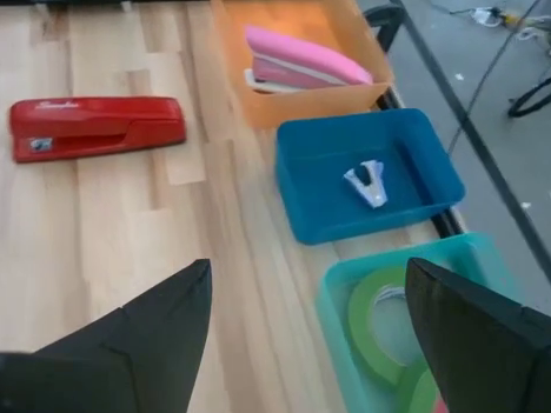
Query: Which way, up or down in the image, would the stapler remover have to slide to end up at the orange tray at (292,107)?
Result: up
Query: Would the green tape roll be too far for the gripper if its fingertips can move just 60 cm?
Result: nope
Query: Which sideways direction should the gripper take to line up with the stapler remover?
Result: right
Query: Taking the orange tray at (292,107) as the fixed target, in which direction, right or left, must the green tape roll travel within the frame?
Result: left
